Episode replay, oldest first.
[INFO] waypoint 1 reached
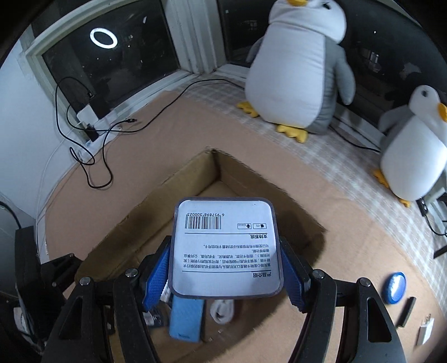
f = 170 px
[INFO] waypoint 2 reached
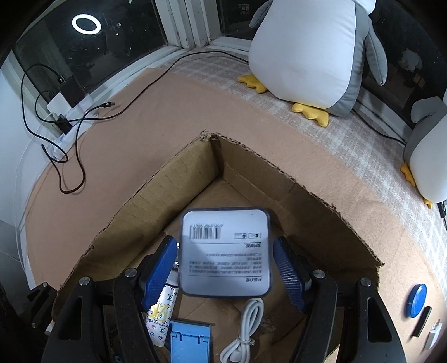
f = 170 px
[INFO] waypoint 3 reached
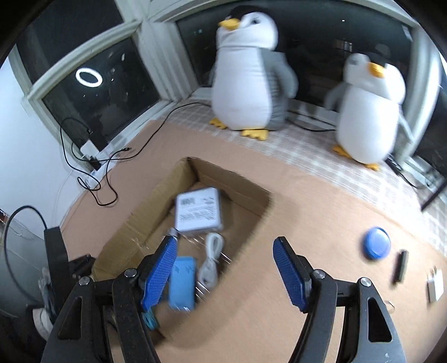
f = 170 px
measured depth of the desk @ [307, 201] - 252 millimeters
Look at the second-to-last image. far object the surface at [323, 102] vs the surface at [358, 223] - the surface at [323, 102]
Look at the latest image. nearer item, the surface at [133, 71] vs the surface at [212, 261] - the surface at [212, 261]
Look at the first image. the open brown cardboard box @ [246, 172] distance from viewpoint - 190 millimeters
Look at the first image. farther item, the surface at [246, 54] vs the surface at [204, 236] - the surface at [246, 54]
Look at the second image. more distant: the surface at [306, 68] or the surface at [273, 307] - the surface at [306, 68]
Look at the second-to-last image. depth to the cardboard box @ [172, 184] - 132 millimeters
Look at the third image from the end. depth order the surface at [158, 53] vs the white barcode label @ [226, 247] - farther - the surface at [158, 53]
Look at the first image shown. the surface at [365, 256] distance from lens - 169 millimeters
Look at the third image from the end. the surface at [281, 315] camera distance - 157 millimeters
